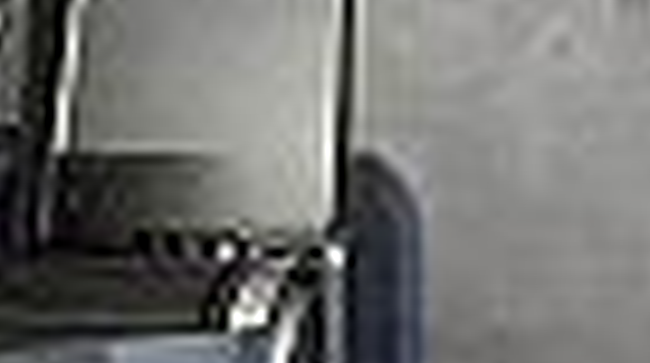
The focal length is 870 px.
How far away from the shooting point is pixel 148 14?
0.510 m

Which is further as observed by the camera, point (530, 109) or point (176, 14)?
point (176, 14)

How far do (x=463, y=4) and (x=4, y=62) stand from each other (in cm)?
25.6

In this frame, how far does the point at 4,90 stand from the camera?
0.482m

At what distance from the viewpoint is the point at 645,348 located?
371 mm

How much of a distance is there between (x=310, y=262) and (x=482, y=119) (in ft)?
0.364

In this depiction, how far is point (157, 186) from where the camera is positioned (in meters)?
0.483

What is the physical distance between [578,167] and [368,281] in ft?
0.354

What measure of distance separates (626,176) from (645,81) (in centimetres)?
4.4

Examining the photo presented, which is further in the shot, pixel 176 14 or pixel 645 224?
pixel 176 14

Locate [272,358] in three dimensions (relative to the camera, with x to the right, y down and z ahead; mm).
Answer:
(-20, 67, 324)

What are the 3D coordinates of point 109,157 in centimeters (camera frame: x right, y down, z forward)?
(-12.4, -1.4, 49.6)

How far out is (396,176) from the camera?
0.410m

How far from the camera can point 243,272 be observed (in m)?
0.346

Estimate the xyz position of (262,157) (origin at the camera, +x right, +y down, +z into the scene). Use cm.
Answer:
(-3.3, -1.3, 46.4)

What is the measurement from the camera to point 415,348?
0.395 meters

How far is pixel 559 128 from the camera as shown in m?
0.395

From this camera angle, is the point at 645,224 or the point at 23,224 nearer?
the point at 645,224

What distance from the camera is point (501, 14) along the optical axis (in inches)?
16.07

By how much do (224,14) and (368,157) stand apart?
0.453 feet

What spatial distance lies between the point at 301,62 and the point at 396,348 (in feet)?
0.544
